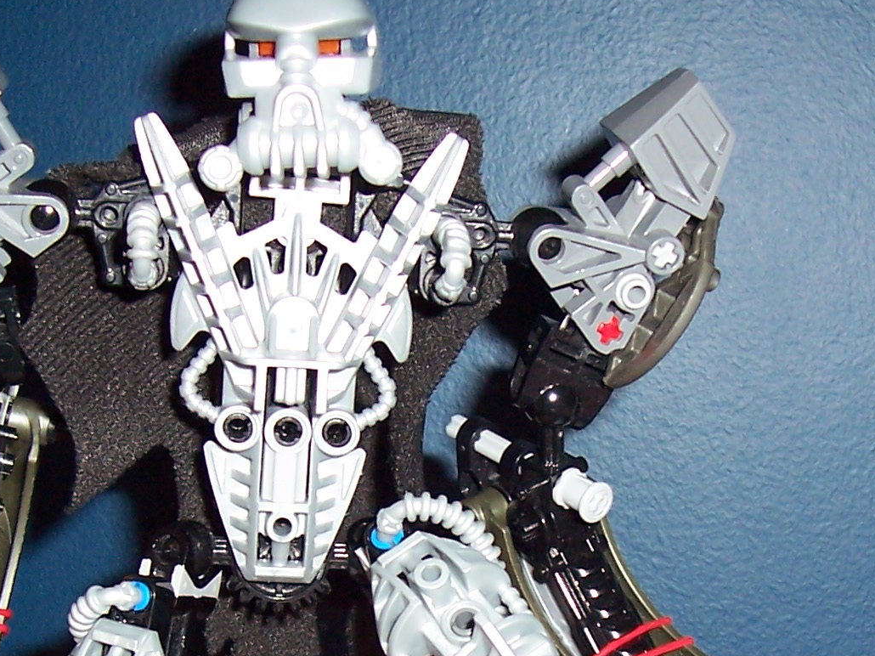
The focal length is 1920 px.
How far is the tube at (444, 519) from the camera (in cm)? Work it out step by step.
Edges: (372, 536), (499, 550)
Actual size ≈ 2.1 cm
Size in the image = sqrt((499 - 372)^2 + (550 - 536)^2) = 128 px
Distance from the camera = focal length * actual size / size in the image = 1920 * 2.1 / 128 = 31.5 cm
